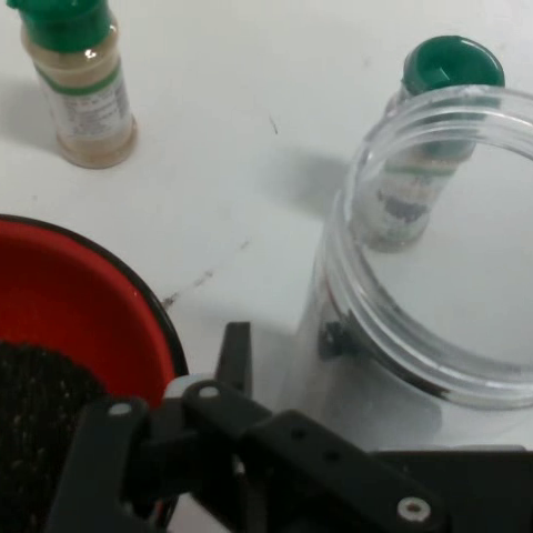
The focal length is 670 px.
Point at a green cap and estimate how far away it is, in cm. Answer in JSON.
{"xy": [63, 27], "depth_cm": 25.1}
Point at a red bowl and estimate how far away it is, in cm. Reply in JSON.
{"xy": [17, 280], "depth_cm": 26.0}
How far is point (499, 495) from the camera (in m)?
0.11
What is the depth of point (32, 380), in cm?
26.7
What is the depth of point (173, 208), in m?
0.33
